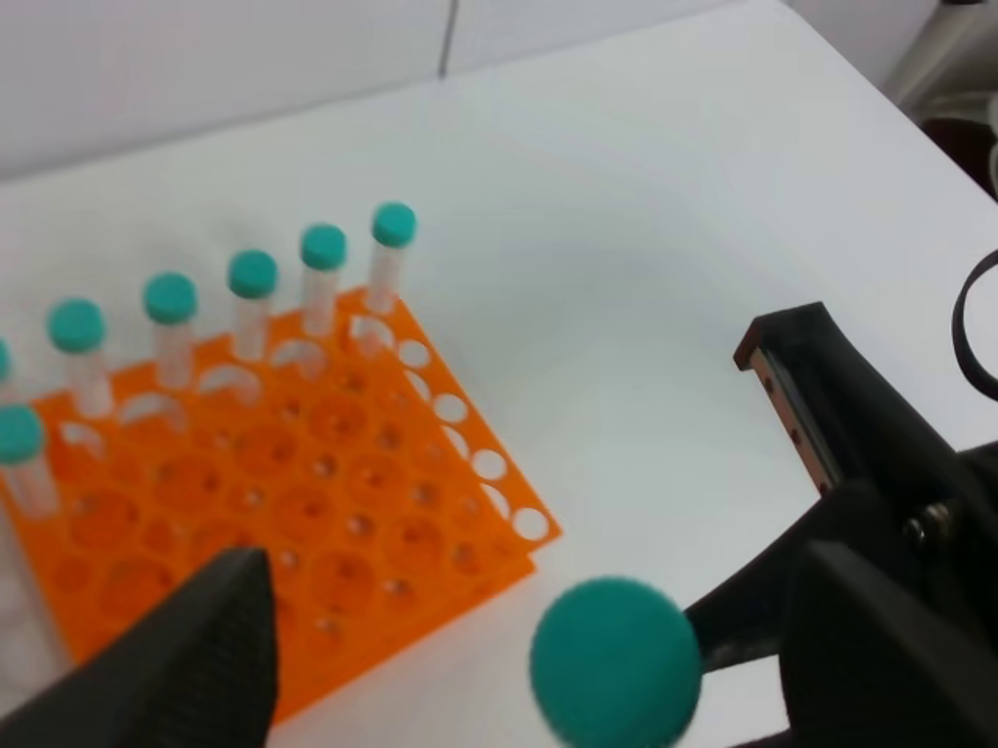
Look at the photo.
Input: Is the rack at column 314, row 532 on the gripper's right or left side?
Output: Left, that's it.
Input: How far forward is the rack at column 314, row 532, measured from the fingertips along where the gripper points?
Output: About 25.5 cm along the axis.
